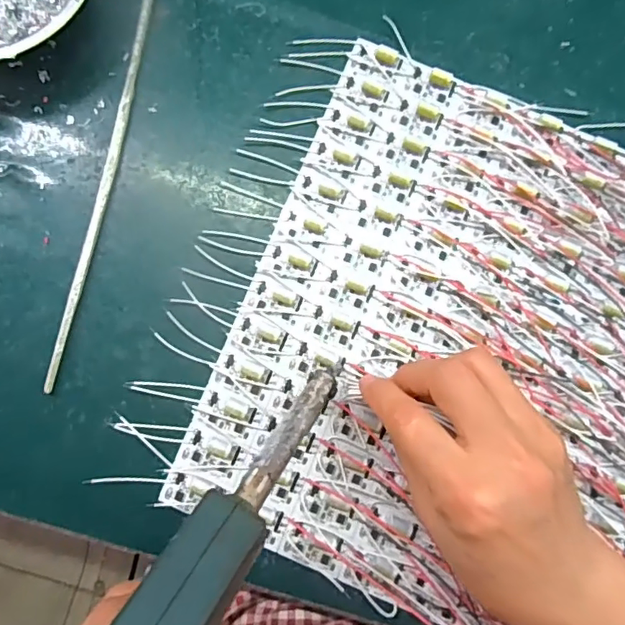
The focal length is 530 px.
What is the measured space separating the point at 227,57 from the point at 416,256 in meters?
0.16

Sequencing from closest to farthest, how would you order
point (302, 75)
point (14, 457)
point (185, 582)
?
point (185, 582) < point (14, 457) < point (302, 75)

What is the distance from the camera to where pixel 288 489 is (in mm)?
298

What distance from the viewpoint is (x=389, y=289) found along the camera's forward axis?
31.1 centimetres

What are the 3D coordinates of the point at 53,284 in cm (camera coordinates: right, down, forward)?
(-14.7, -1.6, 28.5)

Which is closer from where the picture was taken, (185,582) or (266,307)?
(185,582)

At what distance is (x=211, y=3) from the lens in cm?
30.7

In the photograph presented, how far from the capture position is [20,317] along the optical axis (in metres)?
0.29

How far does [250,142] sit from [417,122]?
3.93 inches

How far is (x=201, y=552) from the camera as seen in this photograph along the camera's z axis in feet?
0.63

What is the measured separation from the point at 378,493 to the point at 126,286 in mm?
181

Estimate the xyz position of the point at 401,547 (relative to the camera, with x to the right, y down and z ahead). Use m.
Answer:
(0.045, 0.124, 0.301)

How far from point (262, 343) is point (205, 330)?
0.107 ft

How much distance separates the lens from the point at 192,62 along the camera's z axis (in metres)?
0.30

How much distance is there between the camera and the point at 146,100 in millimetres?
299

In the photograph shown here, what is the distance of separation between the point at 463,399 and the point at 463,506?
4.4 centimetres

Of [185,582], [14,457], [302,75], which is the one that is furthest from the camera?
[302,75]

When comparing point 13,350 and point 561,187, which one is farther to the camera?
point 561,187

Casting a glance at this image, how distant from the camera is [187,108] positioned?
11.89 inches

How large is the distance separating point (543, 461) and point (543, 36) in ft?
0.85

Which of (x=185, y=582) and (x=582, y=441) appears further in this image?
(x=582, y=441)

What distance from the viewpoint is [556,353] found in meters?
0.32

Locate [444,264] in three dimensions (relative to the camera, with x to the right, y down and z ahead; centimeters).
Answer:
(7.3, -2.9, 31.5)
